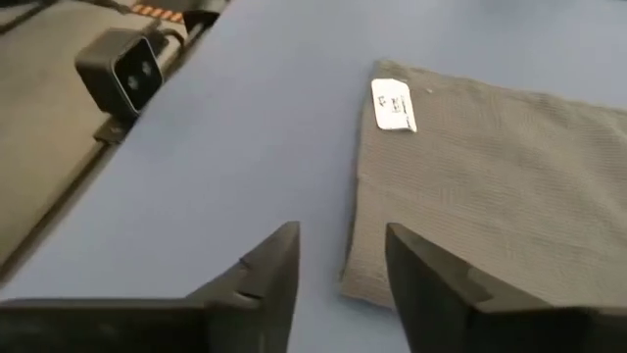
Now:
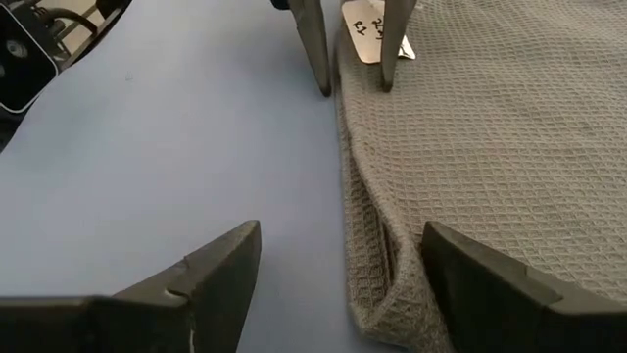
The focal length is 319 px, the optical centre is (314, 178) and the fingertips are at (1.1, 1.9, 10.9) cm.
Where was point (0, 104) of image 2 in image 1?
[130, 105]
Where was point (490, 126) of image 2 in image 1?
[447, 197]
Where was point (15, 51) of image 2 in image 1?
[145, 69]
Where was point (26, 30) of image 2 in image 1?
[153, 53]
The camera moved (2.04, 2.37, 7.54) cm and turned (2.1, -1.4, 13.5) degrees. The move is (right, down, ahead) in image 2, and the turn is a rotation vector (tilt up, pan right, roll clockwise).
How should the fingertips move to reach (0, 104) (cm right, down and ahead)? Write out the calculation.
Same point in image 1: (130, 105)
Lens distortion: small
With the camera's turn undone = (130, 105) rotated by (-2.1, 1.4, -13.5) degrees = (131, 161)
Shift in x = 131 − 0 = 131 px
Pixels from centre = 131 − 314 = -183 px
Depth = (focal length × move right − pixels from centre × move ahead) ÷ shift = (319 × 2.04 − (-183) × 7.54) ÷ 131 = (650.76 − (-1379.82)) ÷ 131 = 2030.58 ÷ 131 = 15.5 cm
Right of the camera = (x − centre x) × depth ÷ focal length = (0 − 314) × 15.5 ÷ 319 = -15.3 cm
Down from the camera = (y − centre y) × depth ÷ focal length = (104 − 178) × 15.5 ÷ 319 = -3.6 cm
From the fingertips = (right, down, depth) − fingertips = (-15.3, -3.6, 15.5) − (1.1, 1.9, 10.9) = (-16.4, -5.5, 4.6) cm
Would the fingertips close on that exact spot? no
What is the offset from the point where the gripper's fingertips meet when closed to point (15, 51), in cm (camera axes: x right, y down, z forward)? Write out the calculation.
Same point in image 1: (145, 69)
Lens distortion: small
With the camera's turn undone = (145, 69) rotated by (-2.1, 1.4, -13.5) degrees = (137, 124)
Shift in x = 137 − 15 = 122 px
Pixels from centre = 137 − 314 = -177 px
Depth = (focal length × move right − pixels from centre × move ahead) ÷ shift = (319 × 2.04 − (-177) × 7.54) ÷ 122 = (650.76 − (-1334.58)) ÷ 122 = 1985.34 ÷ 122 = 16.3 cm
Right of the camera ≈ -15.5 cm
Down from the camera ≈ -6.5 cm
From the fingertips = (right, down, depth) − fingertips = (-15.5, -6.5, 16.3) − (1.1, 1.9, 10.9) = (-16.6, -8.4, 5.4) cm
Would the fingertips close on that exact spot? no
